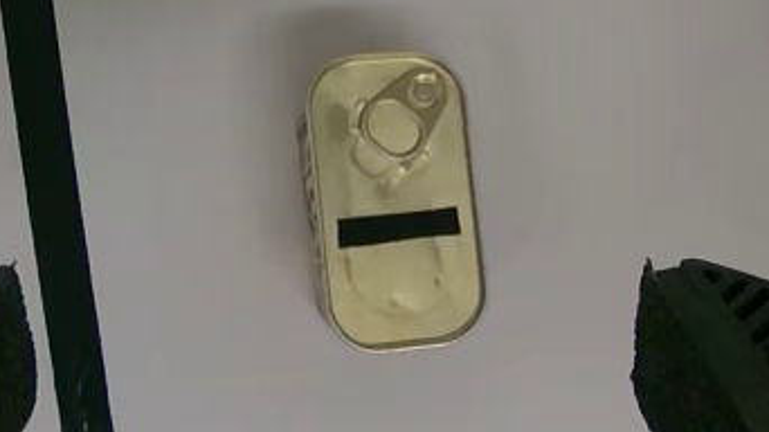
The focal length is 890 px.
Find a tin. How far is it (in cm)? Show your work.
Location: (396, 201)
Edge pixels: (374, 52), (406, 348)
Apparent size = √((406 - 374)² + (348 - 52)²) = 298 px
True size ≈ 10.1 cm
Depth = focal length × true size / apparent size = 890 × 10.1 / 298 = 30.2 cm
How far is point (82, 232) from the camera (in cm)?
32.5
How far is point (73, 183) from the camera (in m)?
0.33
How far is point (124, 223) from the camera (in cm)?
32.8
